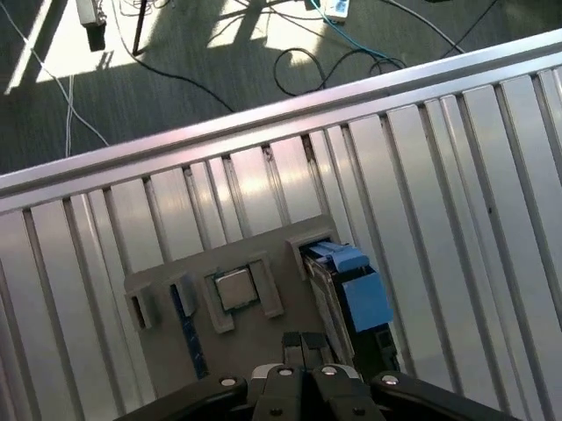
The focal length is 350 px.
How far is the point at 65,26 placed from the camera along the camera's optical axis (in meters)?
1.175

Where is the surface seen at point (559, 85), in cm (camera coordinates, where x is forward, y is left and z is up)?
(34.8, -28.4, 13.0)

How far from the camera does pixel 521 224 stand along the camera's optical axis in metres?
0.344

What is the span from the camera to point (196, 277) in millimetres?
324

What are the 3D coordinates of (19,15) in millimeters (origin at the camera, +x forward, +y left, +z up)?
(1172, 879, 676)

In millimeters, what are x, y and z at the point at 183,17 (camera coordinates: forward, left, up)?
(1183, 328, 674)

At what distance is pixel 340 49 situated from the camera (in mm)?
1200

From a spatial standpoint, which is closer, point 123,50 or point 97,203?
point 97,203

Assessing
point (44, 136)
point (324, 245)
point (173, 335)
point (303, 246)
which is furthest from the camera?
point (44, 136)

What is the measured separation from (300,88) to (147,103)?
0.524 metres

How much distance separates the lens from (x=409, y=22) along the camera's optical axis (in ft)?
3.974

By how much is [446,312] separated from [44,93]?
137.3 cm

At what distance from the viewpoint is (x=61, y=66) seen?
3.856 ft

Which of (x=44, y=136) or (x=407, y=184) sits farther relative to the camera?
(x=44, y=136)

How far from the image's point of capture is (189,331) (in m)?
0.309

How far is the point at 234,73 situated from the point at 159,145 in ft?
3.108

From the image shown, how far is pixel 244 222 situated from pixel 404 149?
17.3cm

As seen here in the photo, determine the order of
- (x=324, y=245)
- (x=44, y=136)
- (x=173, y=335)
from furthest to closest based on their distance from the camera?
1. (x=44, y=136)
2. (x=173, y=335)
3. (x=324, y=245)

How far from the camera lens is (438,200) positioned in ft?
1.125

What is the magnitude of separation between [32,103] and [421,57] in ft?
4.432

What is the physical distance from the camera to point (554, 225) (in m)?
0.344

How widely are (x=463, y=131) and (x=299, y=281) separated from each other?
22.1 cm
